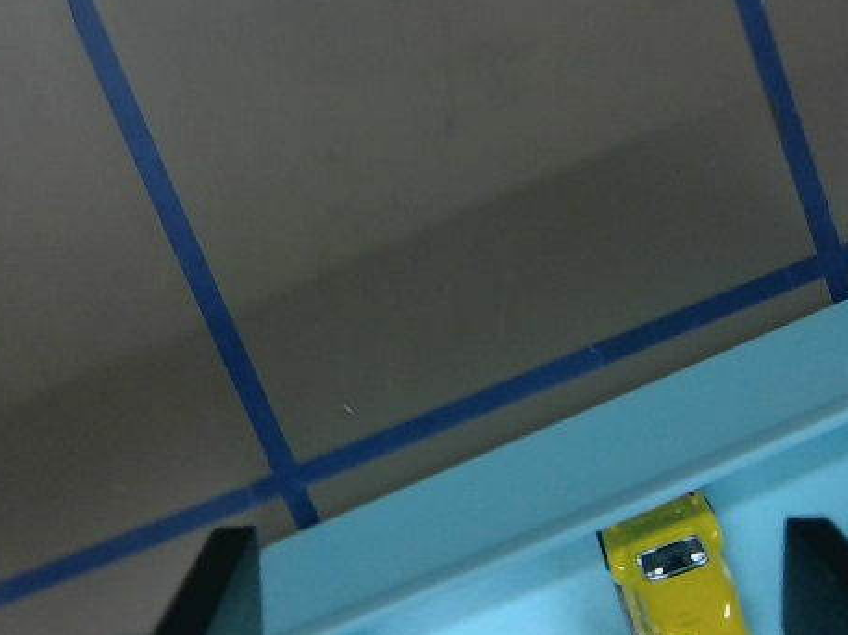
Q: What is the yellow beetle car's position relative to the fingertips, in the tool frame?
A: The move is 2.7 inches right, 3.2 inches down and 6.4 inches forward.
